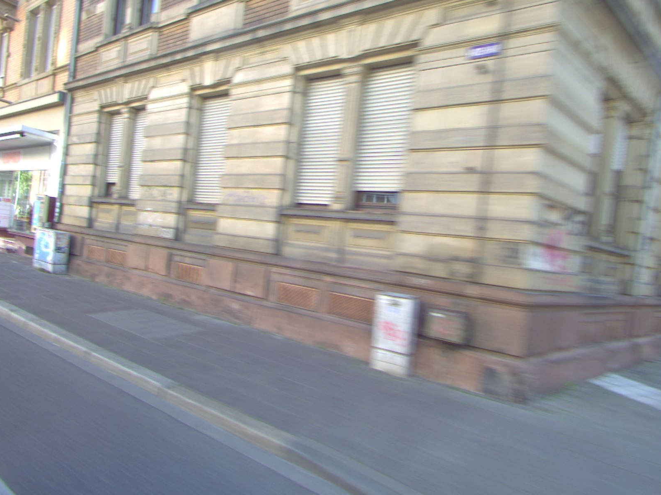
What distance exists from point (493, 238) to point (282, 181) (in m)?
3.47

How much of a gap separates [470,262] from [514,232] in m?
0.59

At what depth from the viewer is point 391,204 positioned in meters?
6.09

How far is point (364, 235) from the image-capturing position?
581cm

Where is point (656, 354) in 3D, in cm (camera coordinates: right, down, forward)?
(617, 194, 748)

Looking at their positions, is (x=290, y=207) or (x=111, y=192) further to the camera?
(x=111, y=192)

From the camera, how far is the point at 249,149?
7.13 metres

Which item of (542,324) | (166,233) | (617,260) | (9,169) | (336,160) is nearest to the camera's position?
(542,324)

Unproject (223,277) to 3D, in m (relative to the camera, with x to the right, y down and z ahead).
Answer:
(-1.87, 0.51, 7.20)

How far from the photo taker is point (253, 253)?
22.7ft

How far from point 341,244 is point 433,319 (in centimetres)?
191

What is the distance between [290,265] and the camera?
629cm

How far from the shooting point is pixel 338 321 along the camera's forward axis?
18.8ft

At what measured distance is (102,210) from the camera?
1032 centimetres

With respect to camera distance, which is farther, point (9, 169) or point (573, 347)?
point (9, 169)

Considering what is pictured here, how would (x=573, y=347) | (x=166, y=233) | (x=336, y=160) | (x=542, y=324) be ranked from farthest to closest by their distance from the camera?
(x=166, y=233) → (x=336, y=160) → (x=573, y=347) → (x=542, y=324)

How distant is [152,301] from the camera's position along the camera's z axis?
26.7 feet

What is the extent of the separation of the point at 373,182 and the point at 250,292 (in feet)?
8.75

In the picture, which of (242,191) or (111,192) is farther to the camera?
(111,192)

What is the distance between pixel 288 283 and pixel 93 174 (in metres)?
7.09

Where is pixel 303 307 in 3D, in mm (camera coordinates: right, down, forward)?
(-415, 892, 6227)

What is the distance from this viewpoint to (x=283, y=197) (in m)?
6.75

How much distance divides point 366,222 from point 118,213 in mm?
6839
